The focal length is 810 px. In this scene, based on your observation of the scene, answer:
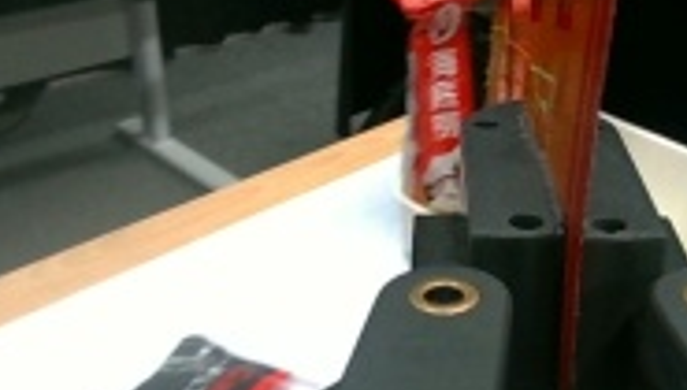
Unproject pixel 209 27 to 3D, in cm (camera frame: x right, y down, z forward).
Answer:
(-40.5, -52.5, 265.2)

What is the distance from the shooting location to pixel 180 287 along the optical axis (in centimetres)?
53.7

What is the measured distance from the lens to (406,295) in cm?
7.8

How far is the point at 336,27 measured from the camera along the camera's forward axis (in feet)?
9.67

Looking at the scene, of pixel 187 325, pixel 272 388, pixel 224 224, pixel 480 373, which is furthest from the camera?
pixel 224 224

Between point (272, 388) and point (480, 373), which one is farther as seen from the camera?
point (272, 388)

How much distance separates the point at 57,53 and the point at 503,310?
6.409ft

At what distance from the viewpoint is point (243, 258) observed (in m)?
0.56

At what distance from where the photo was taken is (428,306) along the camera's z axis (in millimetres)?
77

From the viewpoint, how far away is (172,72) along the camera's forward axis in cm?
254.2

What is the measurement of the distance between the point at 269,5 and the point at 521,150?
2.72 metres

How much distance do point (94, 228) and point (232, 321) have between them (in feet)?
4.52

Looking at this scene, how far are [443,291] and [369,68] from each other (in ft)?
5.58

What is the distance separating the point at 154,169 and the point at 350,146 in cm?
137.4

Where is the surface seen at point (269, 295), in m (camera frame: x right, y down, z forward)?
(-0.045, 0.064, 0.528)

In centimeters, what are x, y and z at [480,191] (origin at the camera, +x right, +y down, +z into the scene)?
(1.7, 0.0, 9.7)

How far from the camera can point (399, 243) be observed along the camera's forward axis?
1.898 ft

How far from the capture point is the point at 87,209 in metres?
1.87

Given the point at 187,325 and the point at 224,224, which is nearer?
the point at 187,325

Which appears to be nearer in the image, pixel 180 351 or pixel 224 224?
pixel 180 351

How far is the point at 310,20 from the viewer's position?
2.87m

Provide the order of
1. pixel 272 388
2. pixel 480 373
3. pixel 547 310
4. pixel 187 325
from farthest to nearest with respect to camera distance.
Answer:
pixel 187 325
pixel 272 388
pixel 547 310
pixel 480 373
